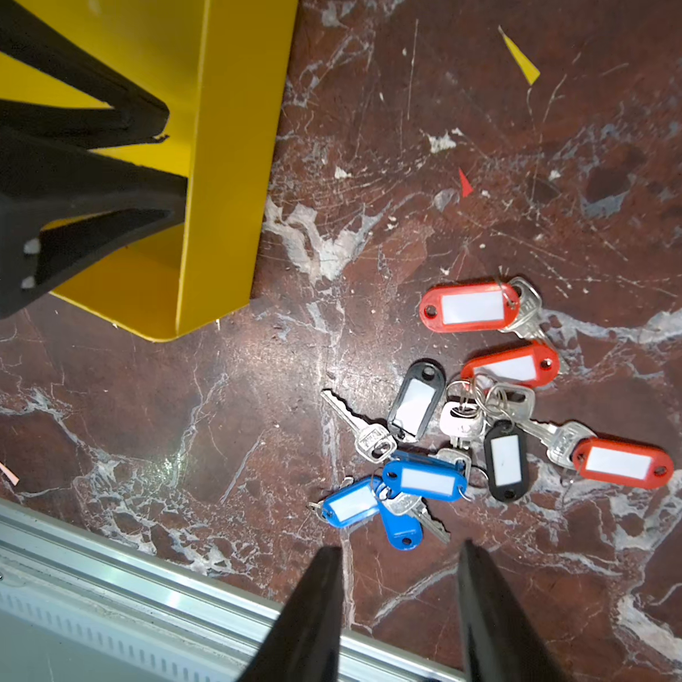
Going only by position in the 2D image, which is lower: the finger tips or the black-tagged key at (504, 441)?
The finger tips are lower in the 2D image.
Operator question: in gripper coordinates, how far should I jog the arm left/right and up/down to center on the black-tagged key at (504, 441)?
The gripper should go 5.6 cm right and 4.9 cm down.
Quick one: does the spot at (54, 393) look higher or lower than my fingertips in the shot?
In the shot, the spot at (54, 393) appears higher than the fingertips.
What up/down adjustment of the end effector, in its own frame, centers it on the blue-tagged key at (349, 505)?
The up/down offset of the blue-tagged key at (349, 505) from the tool axis, in the gripper frame, is 10.8 cm down.
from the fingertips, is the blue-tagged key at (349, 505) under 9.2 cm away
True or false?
False.
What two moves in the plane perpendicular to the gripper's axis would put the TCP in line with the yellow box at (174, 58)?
To center the yellow box at (174, 58) on the tool axis, the gripper moves 10.9 cm left and 12.0 cm up.
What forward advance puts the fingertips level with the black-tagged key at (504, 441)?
Approximately 10.1 cm.
